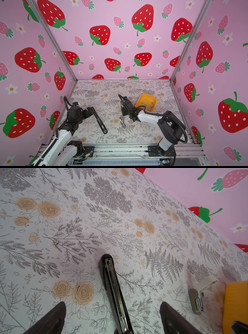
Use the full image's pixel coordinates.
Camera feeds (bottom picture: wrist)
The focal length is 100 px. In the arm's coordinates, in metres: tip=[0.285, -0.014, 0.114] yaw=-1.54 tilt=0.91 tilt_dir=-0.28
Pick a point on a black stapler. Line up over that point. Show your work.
Black stapler: pixel (111, 280)
Spot straight below the gripper: (91, 300)
Offset right in the image ≈ 0.030 m
Offset up in the image ≈ 0.033 m
Image right, in the arm's axes = (cos(yaw), sin(yaw)) = (cos(-1.54), sin(-1.54)) = (0.031, -1.000)
Image up, in the arm's axes = (-sin(yaw), cos(yaw)) = (1.000, 0.031)
Move = offset right × image right + offset up × image up = 0.030 × (0.031, -1.000) + 0.033 × (1.000, 0.031) = (0.034, -0.029) m
Target = tip + move = (0.285, -0.014) + (0.034, -0.029) = (0.319, -0.043) m
Distance to move = √(0.034² + (-0.029)²) = 0.045 m
Lined up before the move (within 0.02 m)? 0.045 ≥ 0.02, so no
